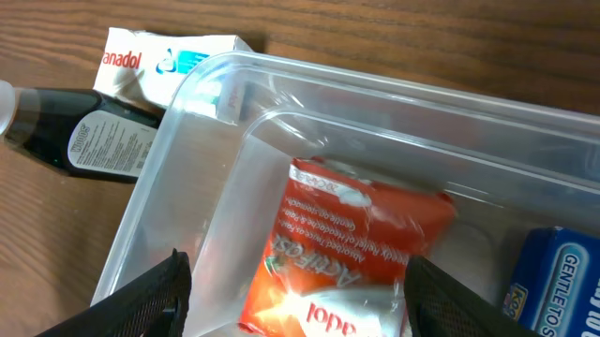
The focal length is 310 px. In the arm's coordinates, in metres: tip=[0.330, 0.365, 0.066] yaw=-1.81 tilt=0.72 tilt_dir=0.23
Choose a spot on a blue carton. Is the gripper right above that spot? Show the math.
Blue carton: at (553, 296)
Where the gripper would land: (347, 258)
Offset right in the picture ≈ 0.078 m
Offset up in the picture ≈ -0.007 m
Picture right, in the arm's axes = (cos(yaw), sin(yaw)) = (cos(-1.81), sin(-1.81)) = (-0.237, -0.972)
Picture up, in the arm's axes = (-sin(yaw), cos(yaw)) = (0.972, -0.237)
Move = offset right × picture right + offset up × picture up = 0.078 × (-0.237, -0.972) + (-0.007) × (0.972, -0.237) = (-0.025, -0.074) m
Goal = tip + move = (0.330, 0.365) + (-0.025, -0.074) = (0.305, 0.291) m
Distance to move = √((-0.025)² + (-0.074)²) = 0.078 m
Lined up (within 0.02 m)? 0.078 ≥ 0.02, so no
